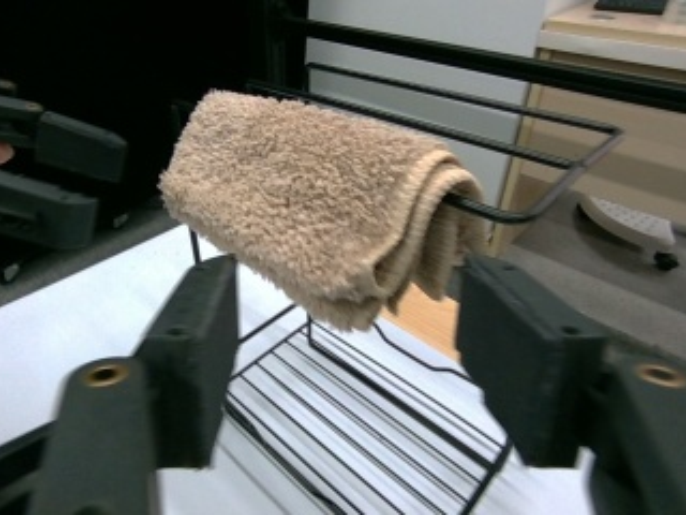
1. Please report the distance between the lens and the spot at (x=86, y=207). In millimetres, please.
Around 182 mm
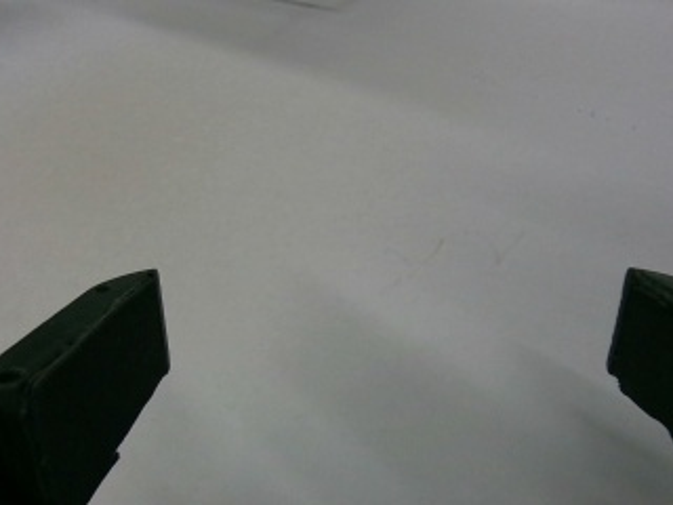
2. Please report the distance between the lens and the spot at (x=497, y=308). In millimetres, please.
Around 130 mm
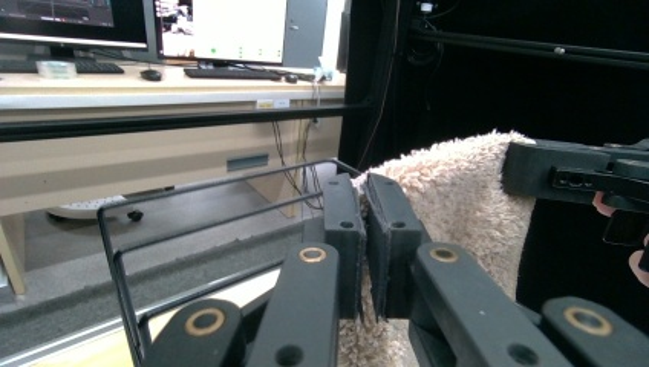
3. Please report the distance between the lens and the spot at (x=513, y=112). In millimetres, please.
Around 1170 mm
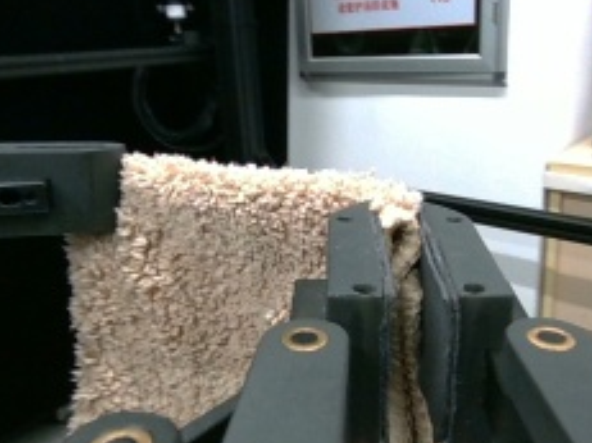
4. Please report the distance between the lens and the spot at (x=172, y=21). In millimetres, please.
Around 1405 mm
